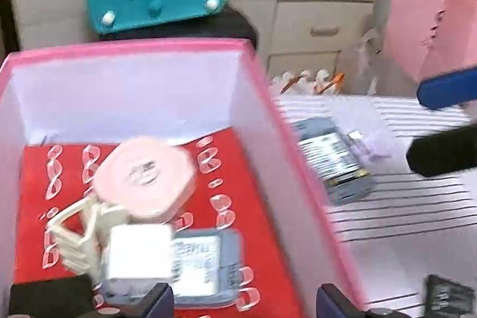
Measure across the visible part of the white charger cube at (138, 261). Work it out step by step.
Physical span: about 4.4 cm
Edge pixels: (105, 261), (173, 261)
Span in the image = 173 - 105 = 68 px
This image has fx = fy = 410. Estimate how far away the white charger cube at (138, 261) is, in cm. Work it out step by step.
Distance from the camera = focal length * physical span / span in the image = 410 * 4.4 / 68 = 26.5 cm
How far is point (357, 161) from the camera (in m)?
0.40
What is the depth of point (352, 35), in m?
1.24
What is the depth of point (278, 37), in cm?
116.5
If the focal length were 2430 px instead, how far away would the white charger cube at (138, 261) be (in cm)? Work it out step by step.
Distance from the camera = focal length * physical span / span in the image = 2430 * 4.4 / 68 = 157.2 cm
